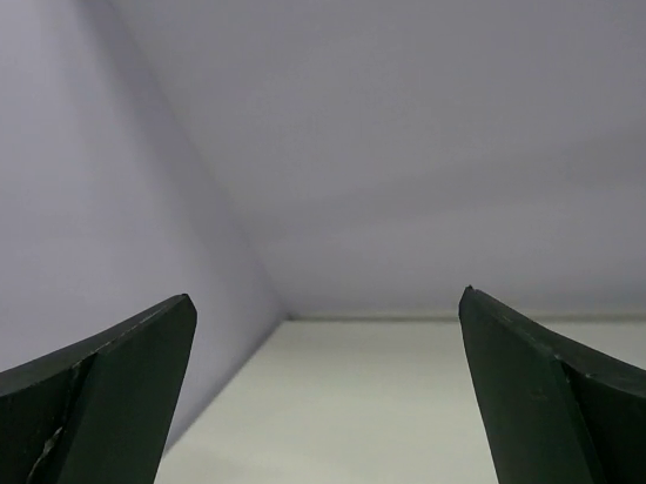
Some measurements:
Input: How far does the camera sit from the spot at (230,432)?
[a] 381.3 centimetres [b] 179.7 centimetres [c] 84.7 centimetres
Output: [c] 84.7 centimetres
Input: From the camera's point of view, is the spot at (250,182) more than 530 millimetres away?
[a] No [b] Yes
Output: [b] Yes
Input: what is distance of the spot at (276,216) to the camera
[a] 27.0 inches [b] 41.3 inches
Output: [b] 41.3 inches
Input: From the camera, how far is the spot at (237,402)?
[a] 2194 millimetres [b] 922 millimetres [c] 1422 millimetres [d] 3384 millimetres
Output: [b] 922 millimetres
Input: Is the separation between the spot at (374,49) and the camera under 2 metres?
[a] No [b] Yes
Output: [b] Yes
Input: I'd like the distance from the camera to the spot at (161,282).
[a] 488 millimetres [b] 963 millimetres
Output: [b] 963 millimetres
